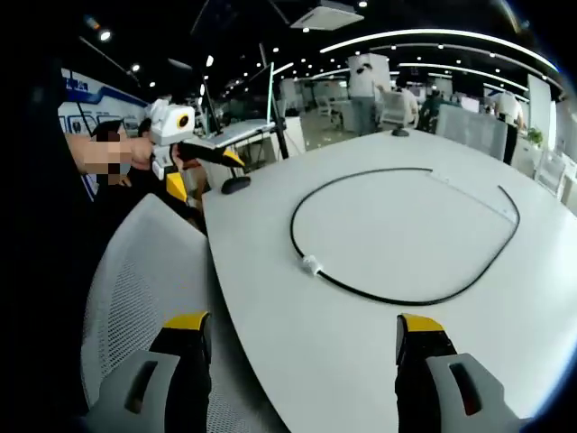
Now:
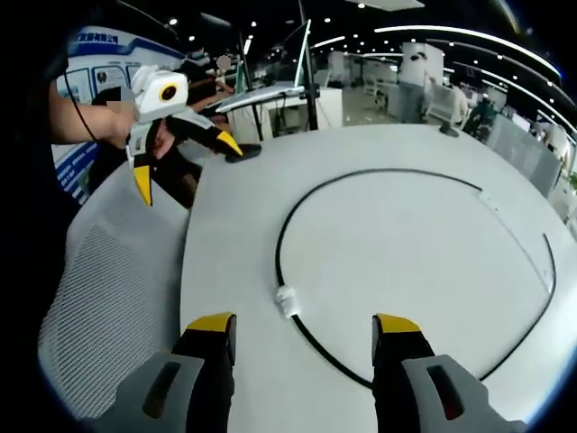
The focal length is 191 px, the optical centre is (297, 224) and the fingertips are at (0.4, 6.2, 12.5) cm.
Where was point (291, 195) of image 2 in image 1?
[287, 206]
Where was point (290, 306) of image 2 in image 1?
[315, 266]
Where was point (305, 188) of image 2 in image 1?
[295, 200]
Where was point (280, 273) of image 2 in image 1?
[300, 250]
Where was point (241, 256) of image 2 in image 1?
[264, 251]
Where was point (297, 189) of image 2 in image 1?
[290, 202]
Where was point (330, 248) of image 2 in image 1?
[329, 231]
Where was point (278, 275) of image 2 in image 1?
[298, 253]
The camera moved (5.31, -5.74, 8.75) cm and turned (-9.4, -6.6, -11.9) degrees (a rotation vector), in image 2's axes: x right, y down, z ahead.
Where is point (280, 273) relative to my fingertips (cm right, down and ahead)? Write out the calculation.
Match in image 1: (300, 250)
Lens distortion: small
Without the rotation = (300, 250) rotated by (9.4, 6.6, 11.9) degrees = (320, 221)
Parallax in y = 221 - 273 = -52 px
Pixels from centre = 221 - 224 = -3 px
Depth = (focal length × move down - pixels from centre × move ahead) / parallax = (191 × (-5.74) - (-3) × 8.75) / (-52) = (-1096.34 - (-26.25)) / (-52) = -1070.09 / (-52) = 20.6 cm
Right of the camera ≈ -1.8 cm
Down from the camera ≈ 5.5 cm
Offset = (right, down, depth) - fingertips = (-1.8, 5.5, 20.6) - (0.4, 6.2, 12.5) = (-2.2, -0.7, 8.1) cm
Between the fingers? no
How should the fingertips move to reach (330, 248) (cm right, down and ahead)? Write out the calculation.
Match in image 1: (329, 231)
Lens distortion: small
Without the rotation = (329, 231) rotated by (9.4, 6.6, 11.9) degrees = (353, 209)
Parallax in y = 209 - 248 = -39 px
Pixels from centre = 209 - 224 = -15 px
Depth = (focal length × move down - pixels from centre × move ahead) / parallax = (191 × (-5.74) - (-15) × 8.75) / (-39) = (-1096.34 - (-131.25)) / (-39) = -965.09 / (-39) = 24.7 cm
Right of the camera = (x - centre x) × depth / focal length = (330 - 297) × 24.7 / 191 = 4.3 cm
Down from the camera = (y - centre y) × depth / focal length = (248 - 224) × 24.7 / 191 = 3.1 cm
Offset = (right, down, depth) - fingertips = (4.3, 3.1, 24.7) - (0.4, 6.2, 12.5) = (3.9, -3.1, 12.2) cm
Between the fingers? no
